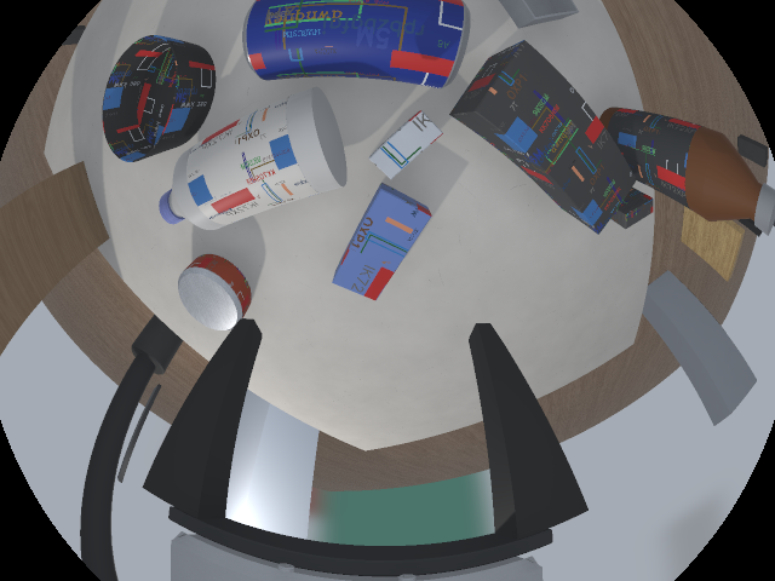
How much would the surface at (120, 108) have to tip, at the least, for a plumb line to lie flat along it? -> Around 1 deg.
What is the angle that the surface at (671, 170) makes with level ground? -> Around 90 deg.
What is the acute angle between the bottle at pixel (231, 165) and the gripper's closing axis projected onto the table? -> Around 13 deg.
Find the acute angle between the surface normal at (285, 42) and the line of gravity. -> Around 30 deg.
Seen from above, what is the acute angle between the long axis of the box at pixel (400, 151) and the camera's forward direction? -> Around 46 deg.
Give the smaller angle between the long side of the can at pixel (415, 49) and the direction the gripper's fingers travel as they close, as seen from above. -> Around 6 deg.
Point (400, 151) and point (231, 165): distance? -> Around 10.9cm.
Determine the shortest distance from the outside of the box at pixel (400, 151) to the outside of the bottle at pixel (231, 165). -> Around 1.8cm.
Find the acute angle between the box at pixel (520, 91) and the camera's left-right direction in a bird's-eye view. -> Around 29 deg.
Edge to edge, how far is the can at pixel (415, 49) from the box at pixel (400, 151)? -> Around 1.8cm.
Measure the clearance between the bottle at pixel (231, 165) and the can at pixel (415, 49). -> Around 0.8cm.
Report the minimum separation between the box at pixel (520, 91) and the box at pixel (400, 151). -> Around 1.6cm.
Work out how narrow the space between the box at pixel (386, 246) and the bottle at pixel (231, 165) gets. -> Around 2.4cm.
